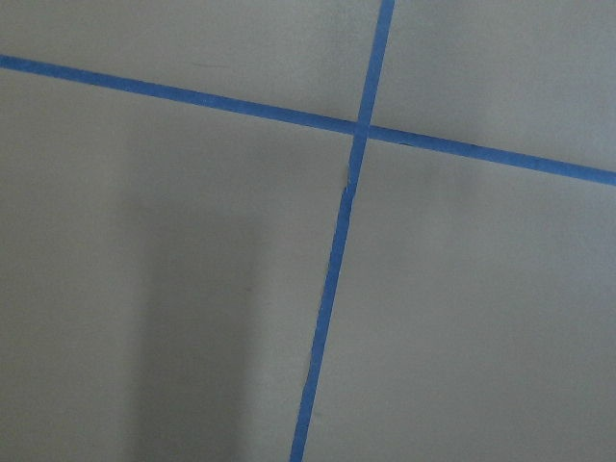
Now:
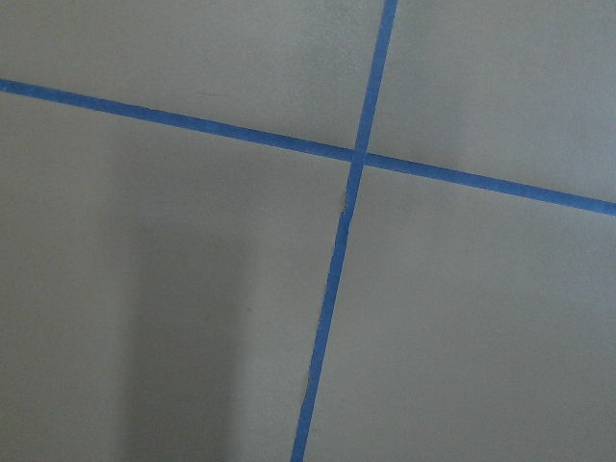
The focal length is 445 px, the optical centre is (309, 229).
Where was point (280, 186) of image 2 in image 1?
[280, 161]
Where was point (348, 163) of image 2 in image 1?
[351, 136]
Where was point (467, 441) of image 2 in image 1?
[477, 426]
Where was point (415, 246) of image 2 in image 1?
[422, 223]
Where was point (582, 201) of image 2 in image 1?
[600, 175]
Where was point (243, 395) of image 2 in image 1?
[243, 377]
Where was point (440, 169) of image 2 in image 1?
[448, 142]
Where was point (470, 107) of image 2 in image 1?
[480, 75]
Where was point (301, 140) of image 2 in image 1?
[302, 112]
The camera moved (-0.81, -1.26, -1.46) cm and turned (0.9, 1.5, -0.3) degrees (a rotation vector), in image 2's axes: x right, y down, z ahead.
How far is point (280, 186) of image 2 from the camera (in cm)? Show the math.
Match in image 1: (280, 161)
Lens distortion: small
Without the rotation = (280, 161) rotated by (-0.9, -1.5, 0.3) degrees = (269, 168)
Shift in y = 168 - 186 = -18 px
Pixels from centre = 168 - 229 = -61 px
Depth = (focal length * move down - pixels from centre * move ahead) / shift = (445 * (-1.26) - (-61) * (-1.46)) / (-18) = (-560.7 - 89.06) / (-18) = -649.76 / (-18) = 36.1 cm
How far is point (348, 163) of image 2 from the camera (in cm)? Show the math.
Match in image 1: (351, 136)
Lens distortion: small
Without the rotation = (351, 136) rotated by (-0.9, -1.5, 0.3) degrees = (340, 144)
Shift in y = 144 - 163 = -19 px
Pixels from centre = 144 - 229 = -85 px
Depth = (focal length * move down - pixels from centre * move ahead) / shift = (445 * (-1.26) - (-85) * (-1.46)) / (-19) = (-560.7 - 124.1) / (-19) = -684.8 / (-19) = 36.0 cm
